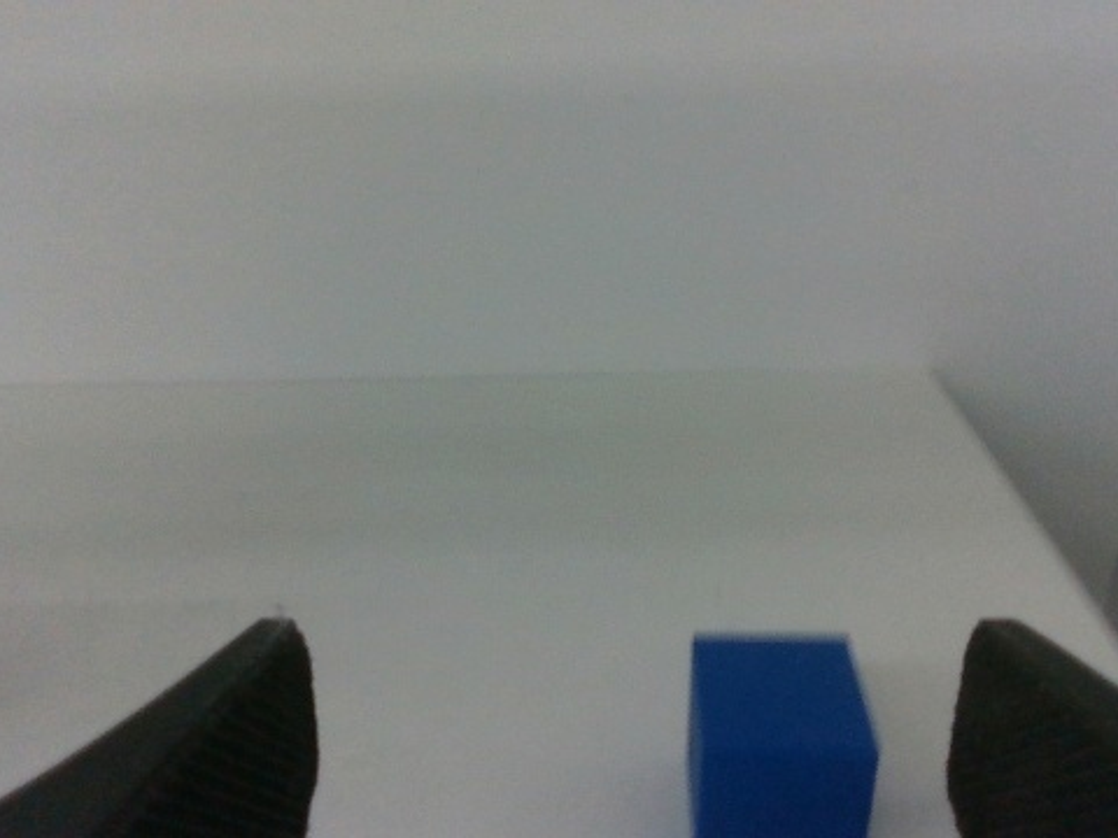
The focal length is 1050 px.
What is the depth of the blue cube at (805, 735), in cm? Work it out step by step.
Actual size ~ 5.1 cm
Edge pixels: (690, 735), (874, 735)
Apparent size = 874 - 690 = 184 px
Distance = focal length * actual size / apparent size = 1050 * 5.1 / 184 = 29.1 cm
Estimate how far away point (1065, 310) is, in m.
0.629
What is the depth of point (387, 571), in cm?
46.9
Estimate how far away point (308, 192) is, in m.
0.601
